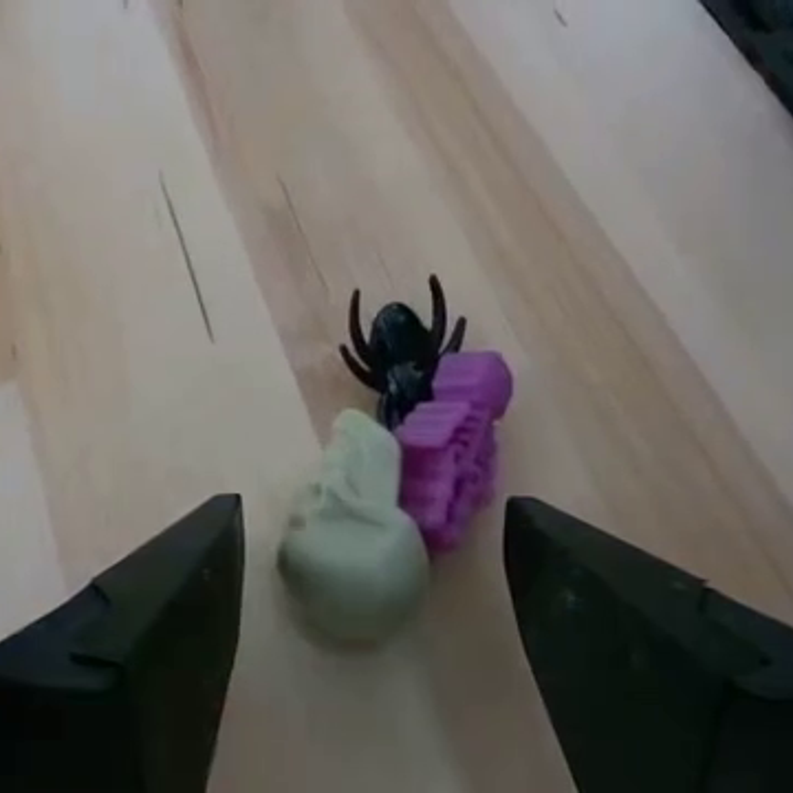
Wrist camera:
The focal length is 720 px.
Lining up with the small black plastic spider near [402, 353] — what's the left/right and up/down move for the gripper?
a. right: 0.5 centimetres and up: 2.1 centimetres
b. right: 0.5 centimetres and down: 2.1 centimetres
a
i need the depth for the small black plastic spider near [402, 353]
a. 6.9 centimetres
b. 12.4 centimetres
b
